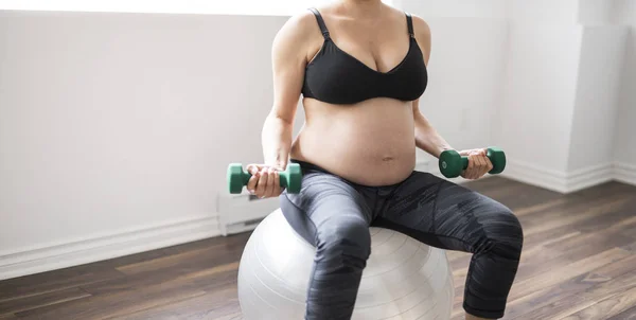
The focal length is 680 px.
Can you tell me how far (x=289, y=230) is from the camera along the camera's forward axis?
1468 millimetres

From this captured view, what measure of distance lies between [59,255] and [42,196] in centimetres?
20

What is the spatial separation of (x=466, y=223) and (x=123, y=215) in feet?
4.12

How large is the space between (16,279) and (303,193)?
43.4 inches

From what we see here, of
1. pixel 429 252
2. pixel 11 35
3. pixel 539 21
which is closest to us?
pixel 429 252

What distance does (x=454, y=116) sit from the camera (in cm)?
308

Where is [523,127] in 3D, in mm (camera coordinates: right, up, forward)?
(975, 154, 3213)

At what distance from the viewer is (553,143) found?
3.09 meters

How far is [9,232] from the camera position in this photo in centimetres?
203

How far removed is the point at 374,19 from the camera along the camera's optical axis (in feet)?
5.16

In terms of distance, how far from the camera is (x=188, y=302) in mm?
1906

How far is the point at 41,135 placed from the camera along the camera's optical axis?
2.01 meters

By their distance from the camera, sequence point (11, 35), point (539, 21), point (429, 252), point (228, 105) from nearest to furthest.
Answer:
point (429, 252) < point (11, 35) < point (228, 105) < point (539, 21)

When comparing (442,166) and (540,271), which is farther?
(540,271)

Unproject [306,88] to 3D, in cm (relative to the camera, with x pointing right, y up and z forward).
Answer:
(-3, 16, 153)

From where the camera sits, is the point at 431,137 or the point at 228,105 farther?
the point at 228,105

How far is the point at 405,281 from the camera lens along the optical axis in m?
1.39

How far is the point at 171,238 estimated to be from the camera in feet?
7.63

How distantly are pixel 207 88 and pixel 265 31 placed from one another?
299mm

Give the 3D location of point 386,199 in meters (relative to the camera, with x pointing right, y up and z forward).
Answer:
(0.15, -0.09, 1.51)

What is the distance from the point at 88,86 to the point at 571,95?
2.03 metres

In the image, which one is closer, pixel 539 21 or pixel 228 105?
pixel 228 105

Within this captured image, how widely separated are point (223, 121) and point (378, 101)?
97 centimetres
